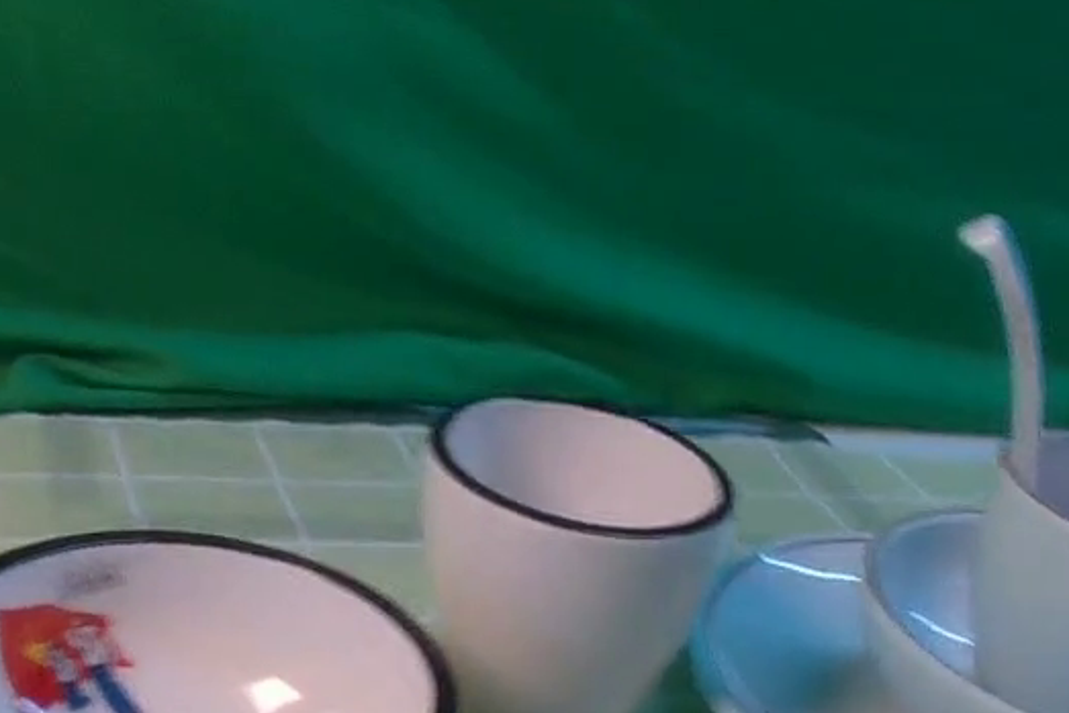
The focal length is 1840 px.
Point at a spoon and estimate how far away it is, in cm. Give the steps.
Pixel: (984, 233)
Opposite edges: (985, 215), (1036, 452)
Apparent span = sqrt((1036 - 985)^2 + (452 - 215)^2) = 242 px
True span: about 6.3 cm
Distance = focal length * true span / apparent span = 1840 * 6.3 / 242 = 47.9 cm
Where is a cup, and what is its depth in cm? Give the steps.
Pixel: (585, 628)
Opposite edges: (429, 566), (699, 599)
Apparent span = sqrt((699 - 429)^2 + (599 - 566)^2) = 272 px
True span: about 6.5 cm
Distance = focal length * true span / apparent span = 1840 * 6.5 / 272 = 44.0 cm
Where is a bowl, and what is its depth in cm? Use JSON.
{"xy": [184, 699], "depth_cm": 43.1}
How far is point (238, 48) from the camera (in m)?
0.594
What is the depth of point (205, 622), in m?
0.433
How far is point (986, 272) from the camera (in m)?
0.714
